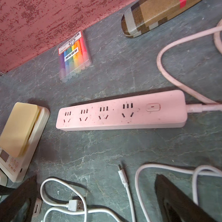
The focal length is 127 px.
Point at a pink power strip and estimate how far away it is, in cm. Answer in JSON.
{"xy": [121, 111], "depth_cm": 20.4}
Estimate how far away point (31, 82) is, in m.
0.460
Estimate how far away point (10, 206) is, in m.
0.066
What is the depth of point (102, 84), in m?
0.284
